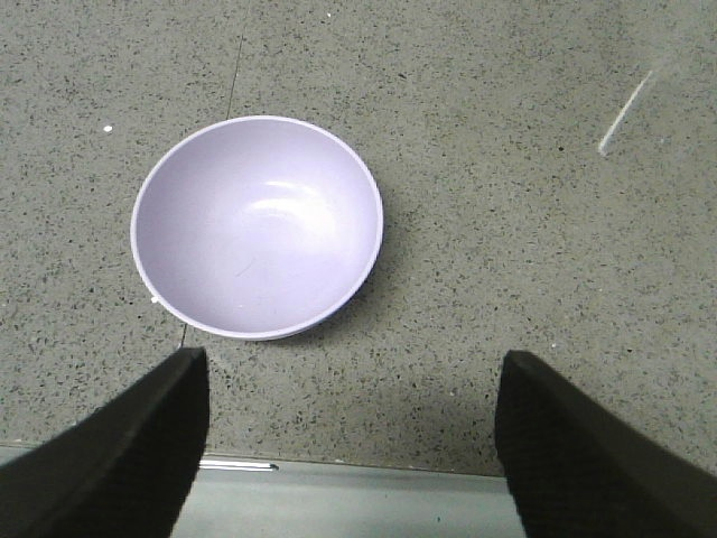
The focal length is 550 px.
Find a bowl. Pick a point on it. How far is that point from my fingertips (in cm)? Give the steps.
Where the fingertips would meet: at (357, 390), depth ≈ 12.0 cm
Bowl: at (258, 230), depth ≈ 34.7 cm
Forward = object depth - fingertip depth = 34.7 - 12.0 = 22.7 cm
Right of the fingertips ≈ -6.2 cm
Down from the fingertips ≈ -4.4 cm
Total distance = √(forward² + right² + down²) = √(22.7² + (-6.2)² + (-4.4)²) = 23.9 cm
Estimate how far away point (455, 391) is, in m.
0.322
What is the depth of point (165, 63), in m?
0.419
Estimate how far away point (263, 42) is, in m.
0.429
